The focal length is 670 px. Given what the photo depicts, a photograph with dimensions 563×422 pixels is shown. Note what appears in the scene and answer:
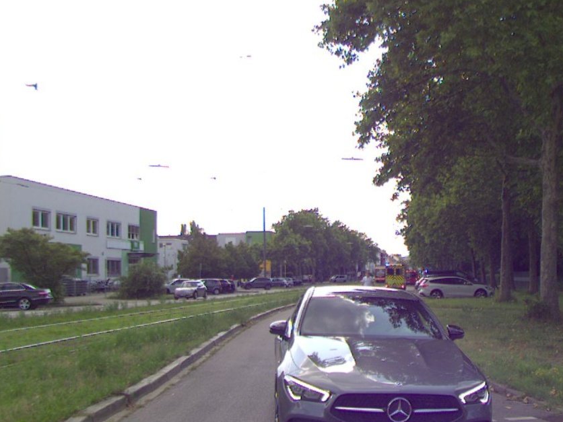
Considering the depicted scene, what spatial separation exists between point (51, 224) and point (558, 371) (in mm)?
56181

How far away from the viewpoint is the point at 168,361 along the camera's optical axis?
36.7 feet

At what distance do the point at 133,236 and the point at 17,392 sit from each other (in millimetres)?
70038

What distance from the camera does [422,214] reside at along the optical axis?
42.3 meters

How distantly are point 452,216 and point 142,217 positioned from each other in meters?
47.5

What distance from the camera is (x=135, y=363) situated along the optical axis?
34.9 feet

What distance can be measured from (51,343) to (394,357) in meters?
12.1

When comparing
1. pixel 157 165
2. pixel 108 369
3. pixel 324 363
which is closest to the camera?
pixel 324 363

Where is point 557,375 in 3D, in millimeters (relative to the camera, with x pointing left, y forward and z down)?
(-3963, 9141, 2262)

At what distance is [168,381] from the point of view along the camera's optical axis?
31.3ft

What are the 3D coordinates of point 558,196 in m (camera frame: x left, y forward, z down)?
(-7.87, 18.47, -0.40)

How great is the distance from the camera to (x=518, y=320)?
18.1 metres

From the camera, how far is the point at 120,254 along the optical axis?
7312cm

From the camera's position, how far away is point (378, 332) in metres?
6.18

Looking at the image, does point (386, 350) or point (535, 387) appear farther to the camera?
point (535, 387)

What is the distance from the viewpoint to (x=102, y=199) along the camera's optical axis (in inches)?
2753

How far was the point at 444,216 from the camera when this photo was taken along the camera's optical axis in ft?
131

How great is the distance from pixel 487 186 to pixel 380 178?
13.2 meters

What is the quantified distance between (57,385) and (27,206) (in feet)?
171

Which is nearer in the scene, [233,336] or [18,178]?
[233,336]

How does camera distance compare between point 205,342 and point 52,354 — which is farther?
point 205,342

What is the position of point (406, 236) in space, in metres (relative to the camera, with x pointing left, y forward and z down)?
(-12.09, 63.53, 2.40)

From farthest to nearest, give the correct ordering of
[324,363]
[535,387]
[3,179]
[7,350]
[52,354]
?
[3,179]
[7,350]
[52,354]
[535,387]
[324,363]
